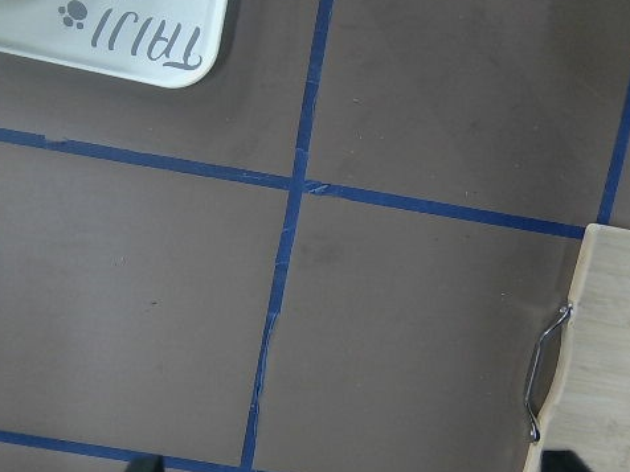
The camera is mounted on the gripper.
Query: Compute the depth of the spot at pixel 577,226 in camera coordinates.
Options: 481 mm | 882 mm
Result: 481 mm
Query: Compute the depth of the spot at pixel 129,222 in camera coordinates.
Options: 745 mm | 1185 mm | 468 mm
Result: 468 mm
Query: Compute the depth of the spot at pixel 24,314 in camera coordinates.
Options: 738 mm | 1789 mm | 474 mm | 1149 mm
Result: 474 mm
